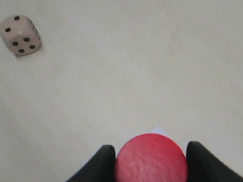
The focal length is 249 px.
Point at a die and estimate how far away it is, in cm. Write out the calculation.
Position in the image: (20, 34)
Edge pixels: (4, 43), (35, 27)
Span in pixels = √((35 − 4)² + (43 − 27)²) = 35 px
Real span ≈ 3.4 cm
Depth = focal length × real span / span in pixels = 249 × 3.4 / 35 = 24.2 cm
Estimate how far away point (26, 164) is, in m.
0.215
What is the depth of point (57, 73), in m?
0.255
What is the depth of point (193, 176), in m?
0.104
